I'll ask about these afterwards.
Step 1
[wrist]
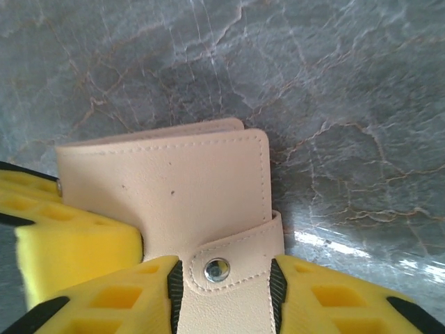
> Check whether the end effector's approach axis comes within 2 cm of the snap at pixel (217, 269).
Yes
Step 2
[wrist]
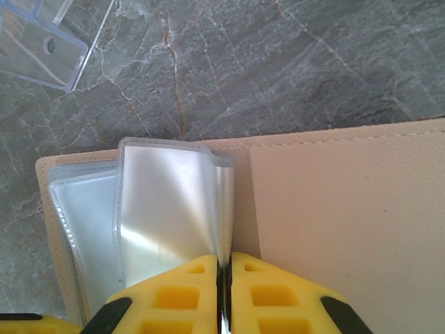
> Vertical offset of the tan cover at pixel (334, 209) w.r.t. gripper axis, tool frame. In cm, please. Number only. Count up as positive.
+2.4
